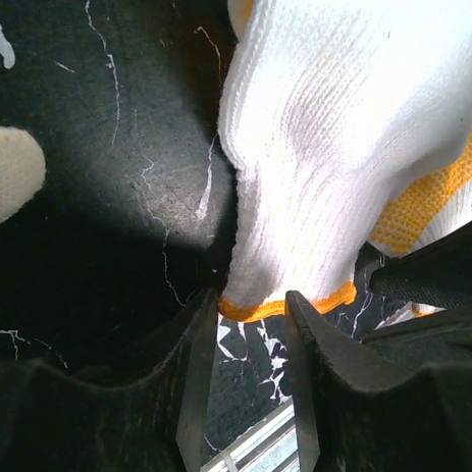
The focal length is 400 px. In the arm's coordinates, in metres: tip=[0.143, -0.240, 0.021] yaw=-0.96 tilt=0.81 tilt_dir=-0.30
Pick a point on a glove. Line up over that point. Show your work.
Glove: at (352, 97)
Where the gripper would land: (250, 298)
Error right in the image ≈ 0.023 m
Error up in the image ≈ 0.069 m
Image right, in the arm's axes = (cos(yaw), sin(yaw)) = (cos(-0.96), sin(-0.96)) = (0.574, -0.819)
Image up, in the arm's axes = (-sin(yaw), cos(yaw)) = (0.819, 0.574)
Move = error right * image right + error up * image up = 0.023 * (0.574, -0.819) + 0.069 * (0.819, 0.574) = (0.070, 0.021) m
New position = tip + move = (0.143, -0.240) + (0.070, 0.021) = (0.213, -0.219) m
Length of the move = sqrt(0.070^2 + 0.021^2) = 0.073 m
Lined up to begin with (within 0.02 m)? 0.073 >= 0.02, so no
